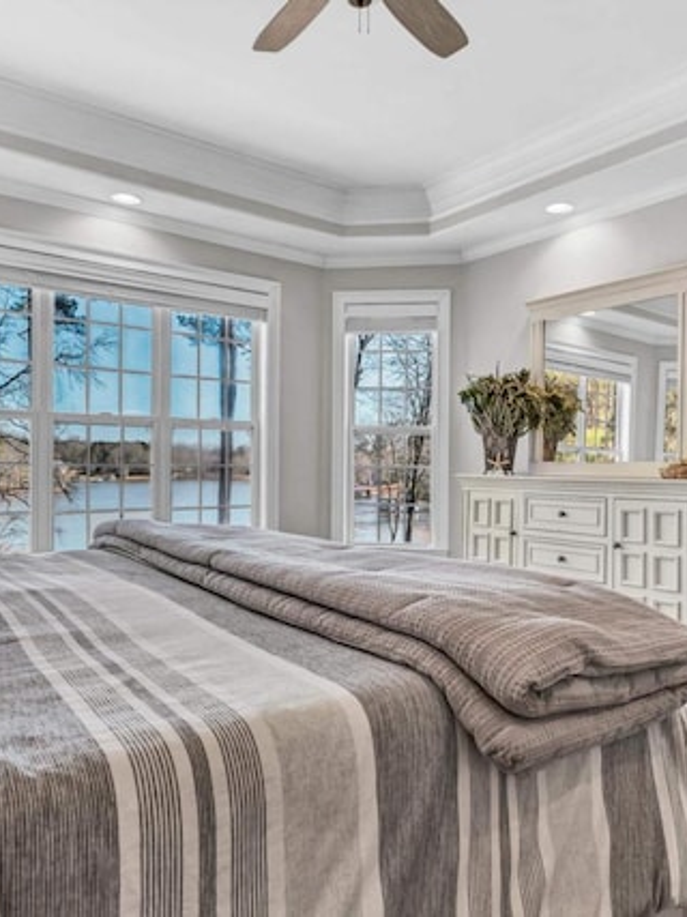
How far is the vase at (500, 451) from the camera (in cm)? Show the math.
Edges: (501, 434), (501, 474)
Actual size ≈ 23.4 cm
Size in the image = 474 - 434 = 40 px
Focal length ≈ 720 px
Depth = focal length × actual size / size in the image = 720 × 23.4 / 40 = 421.2 cm
